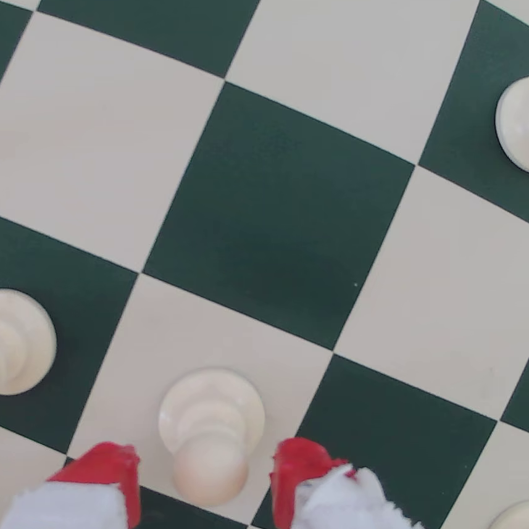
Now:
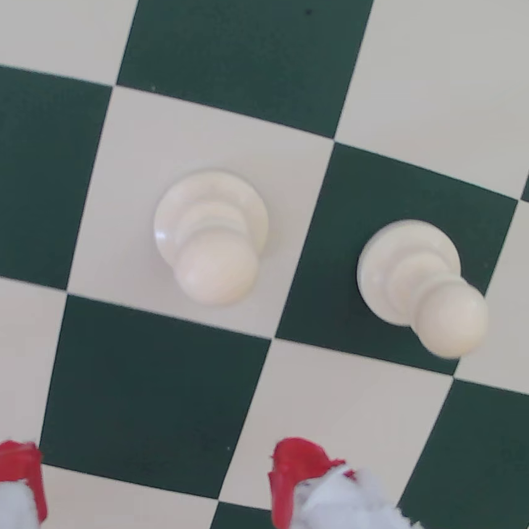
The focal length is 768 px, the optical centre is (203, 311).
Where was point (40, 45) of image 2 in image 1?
out of view
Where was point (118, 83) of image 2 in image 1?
out of view
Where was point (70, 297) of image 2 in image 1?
[225, 85]
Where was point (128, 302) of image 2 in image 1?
[282, 100]
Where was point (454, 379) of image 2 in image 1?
out of view
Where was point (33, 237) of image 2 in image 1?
[200, 20]
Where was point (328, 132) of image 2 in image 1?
out of view
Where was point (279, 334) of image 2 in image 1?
[422, 163]
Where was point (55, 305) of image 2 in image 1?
[208, 90]
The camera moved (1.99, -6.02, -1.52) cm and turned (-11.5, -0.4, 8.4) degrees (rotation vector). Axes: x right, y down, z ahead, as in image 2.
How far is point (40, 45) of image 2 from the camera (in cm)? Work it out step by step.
In image 1: out of view, so can't triangulate
Estimated depth ≈ 11.3 cm
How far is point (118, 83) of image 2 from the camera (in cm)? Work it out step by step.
In image 1: out of view, so can't triangulate
Estimated depth ≈ 11.6 cm
